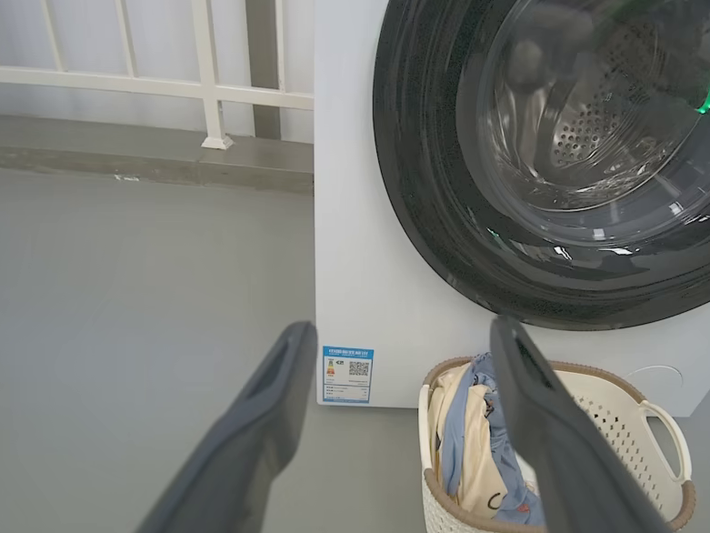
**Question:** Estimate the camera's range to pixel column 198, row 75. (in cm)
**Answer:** ~122.0cm

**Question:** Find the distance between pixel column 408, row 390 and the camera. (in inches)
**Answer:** ~24.1in

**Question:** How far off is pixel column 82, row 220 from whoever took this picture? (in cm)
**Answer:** ~109.4cm

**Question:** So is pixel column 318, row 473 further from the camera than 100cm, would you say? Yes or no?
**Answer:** No

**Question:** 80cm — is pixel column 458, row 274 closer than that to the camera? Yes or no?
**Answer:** Yes

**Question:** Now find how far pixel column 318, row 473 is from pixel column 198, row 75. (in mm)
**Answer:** ~1068mm

